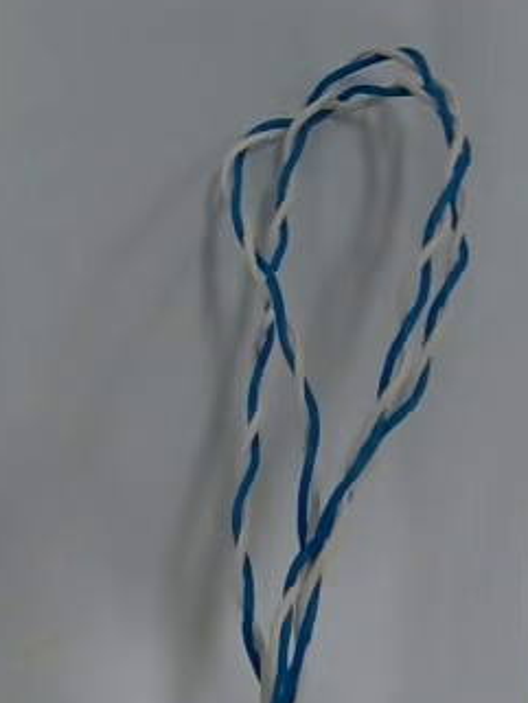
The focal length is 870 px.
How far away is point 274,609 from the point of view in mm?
129

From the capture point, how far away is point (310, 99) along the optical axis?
0.118m

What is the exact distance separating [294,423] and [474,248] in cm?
3.6

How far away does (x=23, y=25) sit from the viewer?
0.363ft

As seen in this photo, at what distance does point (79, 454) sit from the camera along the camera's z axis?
121 millimetres

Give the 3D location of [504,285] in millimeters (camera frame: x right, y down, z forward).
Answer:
(35, -9, 126)

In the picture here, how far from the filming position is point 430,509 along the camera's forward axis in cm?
13.0

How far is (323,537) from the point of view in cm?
12.8

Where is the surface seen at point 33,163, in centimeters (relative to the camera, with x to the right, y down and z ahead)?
(-2.9, -2.4, 11.4)

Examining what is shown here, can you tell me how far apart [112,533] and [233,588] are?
0.020 metres

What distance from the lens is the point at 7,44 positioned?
0.111 meters

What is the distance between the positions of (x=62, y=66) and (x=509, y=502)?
0.089m

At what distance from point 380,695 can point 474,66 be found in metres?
0.095

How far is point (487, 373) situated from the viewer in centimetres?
12.8

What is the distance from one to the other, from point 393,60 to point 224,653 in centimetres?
8.9

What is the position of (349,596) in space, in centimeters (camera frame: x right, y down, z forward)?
(1.3, 3.8, 13.0)

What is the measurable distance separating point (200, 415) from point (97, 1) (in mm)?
55

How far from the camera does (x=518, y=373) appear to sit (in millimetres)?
129
